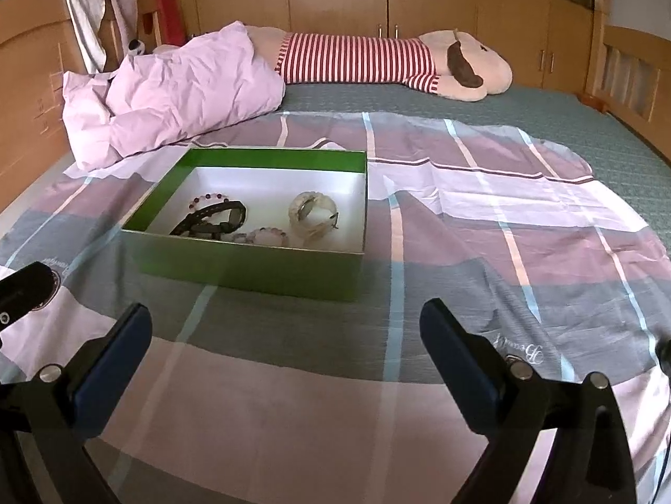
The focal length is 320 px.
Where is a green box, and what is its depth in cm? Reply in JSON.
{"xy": [256, 176], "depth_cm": 49.2}
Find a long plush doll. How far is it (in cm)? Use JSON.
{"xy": [451, 64], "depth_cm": 83.9}
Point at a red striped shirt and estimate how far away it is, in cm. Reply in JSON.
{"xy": [308, 57], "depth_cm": 96.2}
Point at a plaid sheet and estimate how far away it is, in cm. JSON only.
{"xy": [267, 423], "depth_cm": 22.9}
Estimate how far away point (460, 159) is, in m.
0.549
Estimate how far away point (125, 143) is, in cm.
61.6
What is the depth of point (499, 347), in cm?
25.0
